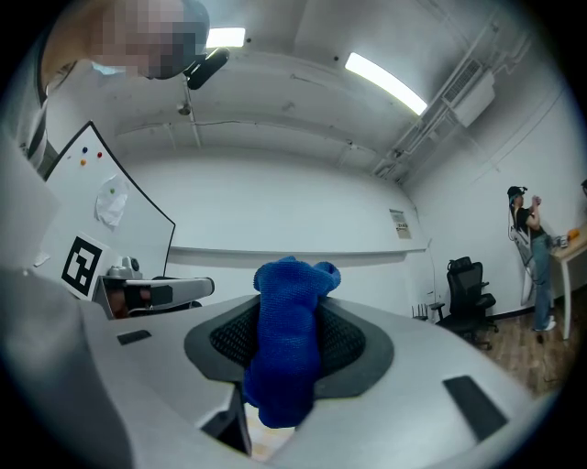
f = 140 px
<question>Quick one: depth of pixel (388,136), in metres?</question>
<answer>Roughly 1.862 metres.</answer>
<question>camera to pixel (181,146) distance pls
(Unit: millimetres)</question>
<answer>1668 millimetres or so.</answer>
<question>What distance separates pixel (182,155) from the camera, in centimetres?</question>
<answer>Somewhere near 162.9 centimetres.</answer>
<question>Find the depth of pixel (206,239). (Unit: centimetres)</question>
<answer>About 126.5 centimetres from the camera.</answer>
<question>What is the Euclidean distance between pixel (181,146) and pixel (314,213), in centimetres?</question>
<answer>236.0 centimetres</answer>
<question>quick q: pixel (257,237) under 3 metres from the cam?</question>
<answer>Yes.</answer>
